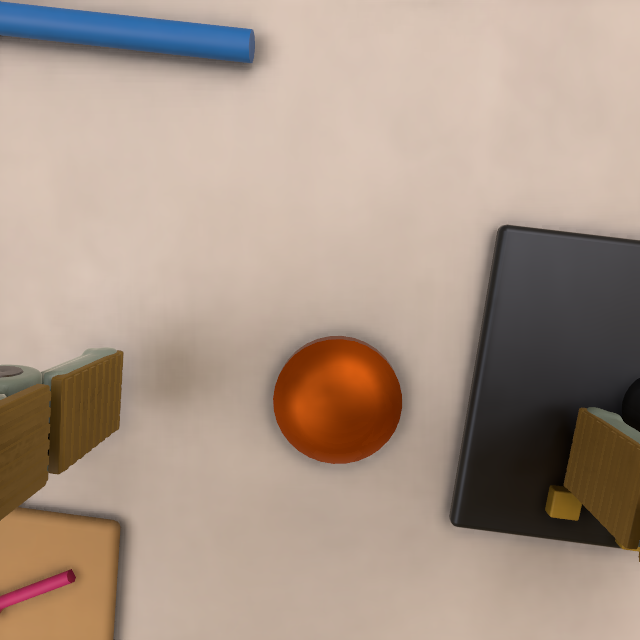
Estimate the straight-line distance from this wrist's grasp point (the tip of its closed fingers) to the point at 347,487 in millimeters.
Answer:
45

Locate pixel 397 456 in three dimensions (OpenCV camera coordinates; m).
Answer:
(0.034, 0.060, 0.220)

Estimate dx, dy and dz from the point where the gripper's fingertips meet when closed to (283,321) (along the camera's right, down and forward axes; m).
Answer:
(-0.025, -0.037, 0.017)

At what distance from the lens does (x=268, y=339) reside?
0.215 m

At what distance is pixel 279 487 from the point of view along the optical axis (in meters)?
0.224

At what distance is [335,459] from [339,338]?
0.051 meters

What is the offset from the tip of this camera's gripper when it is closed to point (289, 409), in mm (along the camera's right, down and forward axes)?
(-22, -2, 8)

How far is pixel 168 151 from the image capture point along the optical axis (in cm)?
20.5

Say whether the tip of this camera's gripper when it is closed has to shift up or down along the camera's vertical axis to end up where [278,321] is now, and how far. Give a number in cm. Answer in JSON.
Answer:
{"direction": "up", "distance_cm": 3.7}

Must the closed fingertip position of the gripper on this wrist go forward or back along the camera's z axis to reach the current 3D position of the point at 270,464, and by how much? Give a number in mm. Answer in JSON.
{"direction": "forward", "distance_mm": 27}

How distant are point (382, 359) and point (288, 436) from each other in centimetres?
5.1

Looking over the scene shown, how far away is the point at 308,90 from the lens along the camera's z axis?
0.655ft

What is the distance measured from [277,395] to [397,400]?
0.050 m

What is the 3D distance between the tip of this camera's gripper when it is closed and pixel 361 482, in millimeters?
44

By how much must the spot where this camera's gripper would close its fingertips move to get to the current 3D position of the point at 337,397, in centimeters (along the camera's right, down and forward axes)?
(-0.2, -0.7, 0.4)

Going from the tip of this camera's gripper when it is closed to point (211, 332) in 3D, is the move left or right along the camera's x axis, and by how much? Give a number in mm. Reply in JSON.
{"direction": "left", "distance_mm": 56}

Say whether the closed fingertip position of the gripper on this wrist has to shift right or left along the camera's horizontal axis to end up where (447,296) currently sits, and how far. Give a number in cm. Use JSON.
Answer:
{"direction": "right", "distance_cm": 4.4}

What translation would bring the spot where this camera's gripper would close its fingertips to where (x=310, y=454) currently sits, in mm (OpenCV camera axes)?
(-13, 18, 14)

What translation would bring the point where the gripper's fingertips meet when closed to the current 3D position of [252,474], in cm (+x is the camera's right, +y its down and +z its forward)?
(-4.0, 3.1, 2.8)

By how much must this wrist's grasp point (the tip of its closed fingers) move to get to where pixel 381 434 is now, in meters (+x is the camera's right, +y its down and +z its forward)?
(0.016, 0.009, 0.009)
